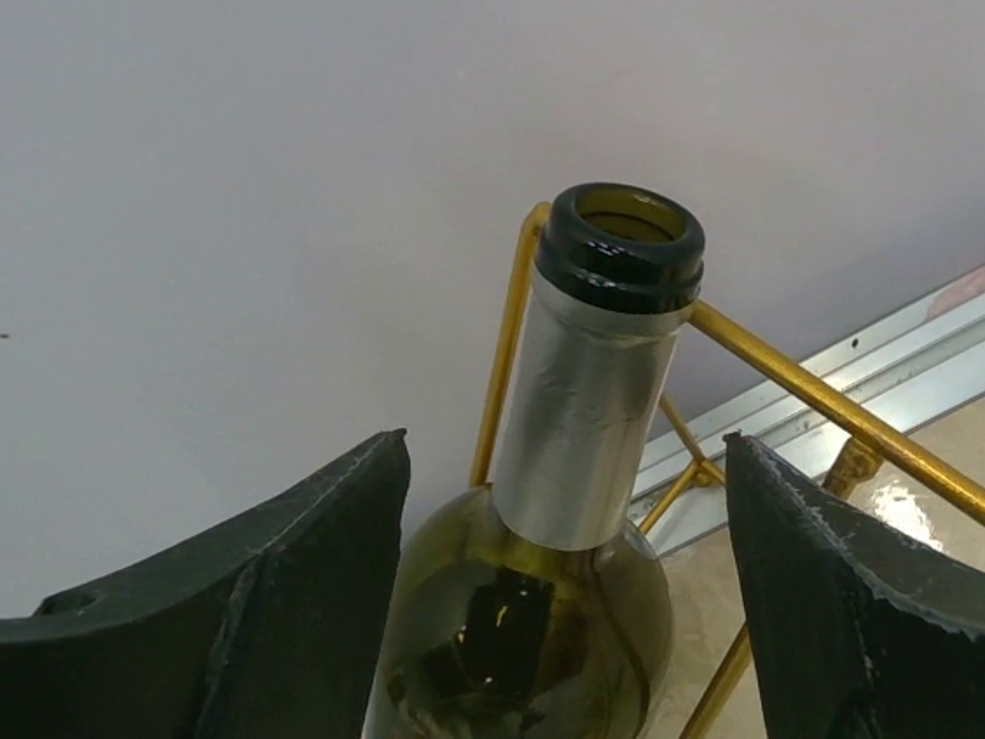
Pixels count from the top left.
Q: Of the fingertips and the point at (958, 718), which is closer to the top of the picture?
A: the fingertips
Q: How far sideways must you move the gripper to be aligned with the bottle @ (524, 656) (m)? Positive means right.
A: -0.009
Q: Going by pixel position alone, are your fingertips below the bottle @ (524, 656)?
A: no
